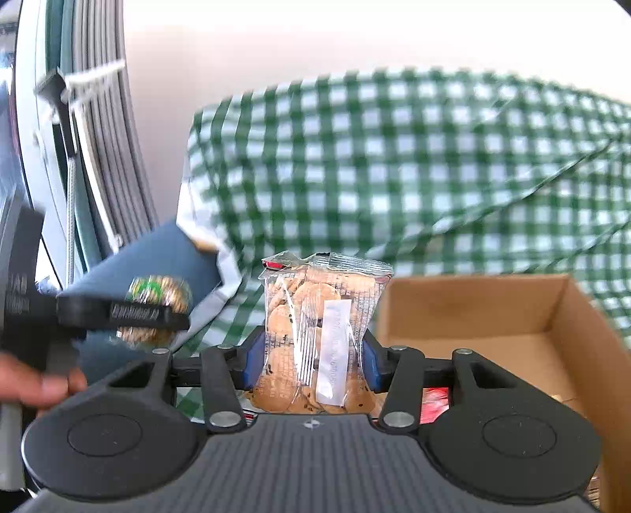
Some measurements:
**Question:** At what distance from the camera does the spot at (x=297, y=433) appear (metres)?
**Answer:** 0.053

**Question:** Depth-wise, the spot at (x=219, y=225) or the spot at (x=139, y=199): which comes first?
**Answer:** spot at (x=219, y=225)

**Question:** Find the depth of the spot at (x=403, y=244). In metres, please.
**Answer:** 0.532

